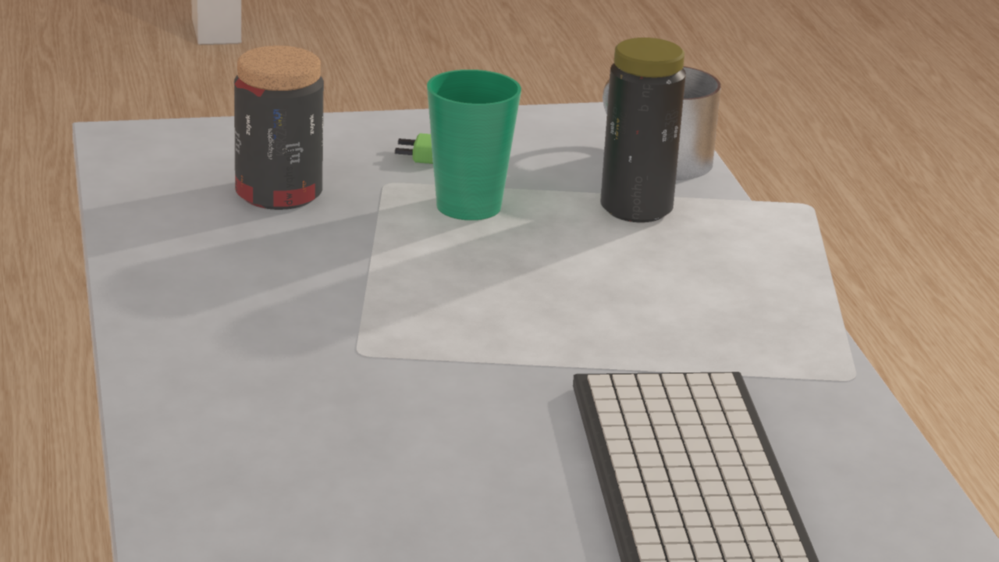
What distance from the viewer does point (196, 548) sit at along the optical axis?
1.448 m

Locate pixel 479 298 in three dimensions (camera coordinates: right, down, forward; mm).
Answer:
(-16, 14, 1784)

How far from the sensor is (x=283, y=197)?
6.256 feet

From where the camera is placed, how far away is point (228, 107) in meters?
3.932

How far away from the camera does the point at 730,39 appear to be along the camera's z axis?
171.81 inches

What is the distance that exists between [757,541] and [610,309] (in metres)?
0.363

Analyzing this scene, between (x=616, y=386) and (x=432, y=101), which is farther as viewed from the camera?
(x=432, y=101)

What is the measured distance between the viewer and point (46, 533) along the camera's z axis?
8.854 ft

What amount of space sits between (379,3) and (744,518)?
10.136ft

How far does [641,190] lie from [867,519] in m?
0.479

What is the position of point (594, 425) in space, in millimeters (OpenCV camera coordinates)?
(69, 106, 1586)

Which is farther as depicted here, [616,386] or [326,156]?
[326,156]

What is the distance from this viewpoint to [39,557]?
265.2cm

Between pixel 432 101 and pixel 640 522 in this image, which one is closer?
pixel 640 522

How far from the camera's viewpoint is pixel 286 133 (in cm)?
188.0

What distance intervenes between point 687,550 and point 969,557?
20.0 cm

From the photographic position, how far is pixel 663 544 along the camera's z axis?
4.766ft

